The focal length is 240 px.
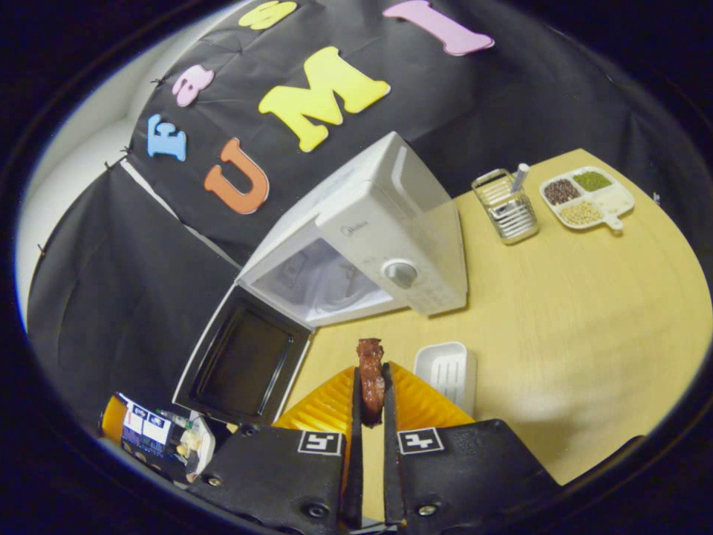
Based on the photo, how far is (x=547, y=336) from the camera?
20.8 cm

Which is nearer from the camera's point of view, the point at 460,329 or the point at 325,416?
the point at 325,416

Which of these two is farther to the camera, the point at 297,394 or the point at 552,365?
the point at 297,394

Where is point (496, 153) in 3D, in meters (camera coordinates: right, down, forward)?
(0.381, -0.361, 0.497)

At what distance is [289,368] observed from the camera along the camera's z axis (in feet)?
1.607

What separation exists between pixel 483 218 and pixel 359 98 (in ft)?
1.635

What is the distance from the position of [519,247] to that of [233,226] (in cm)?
108.1

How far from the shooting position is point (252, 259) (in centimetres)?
49.4

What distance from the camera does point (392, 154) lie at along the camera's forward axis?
0.318 m

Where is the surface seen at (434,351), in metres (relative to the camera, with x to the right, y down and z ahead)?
(0.100, 0.122, 0.276)

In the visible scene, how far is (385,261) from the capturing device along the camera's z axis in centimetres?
28.5

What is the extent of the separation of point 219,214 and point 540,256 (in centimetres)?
116.9

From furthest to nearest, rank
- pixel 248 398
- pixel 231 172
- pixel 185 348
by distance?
pixel 185 348
pixel 231 172
pixel 248 398

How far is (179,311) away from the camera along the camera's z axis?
0.873 m

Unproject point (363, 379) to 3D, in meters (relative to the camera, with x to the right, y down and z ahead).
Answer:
(0.003, 0.067, 0.112)

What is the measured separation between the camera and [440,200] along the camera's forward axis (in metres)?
0.400

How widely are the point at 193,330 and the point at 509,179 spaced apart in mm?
1310

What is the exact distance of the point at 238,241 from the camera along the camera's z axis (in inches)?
41.24

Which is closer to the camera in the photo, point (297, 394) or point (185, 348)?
point (297, 394)

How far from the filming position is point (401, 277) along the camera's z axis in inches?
11.29

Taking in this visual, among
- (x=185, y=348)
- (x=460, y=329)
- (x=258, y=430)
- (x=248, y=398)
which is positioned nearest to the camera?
(x=258, y=430)

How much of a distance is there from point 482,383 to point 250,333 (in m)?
0.452

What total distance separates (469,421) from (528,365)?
21.8 cm
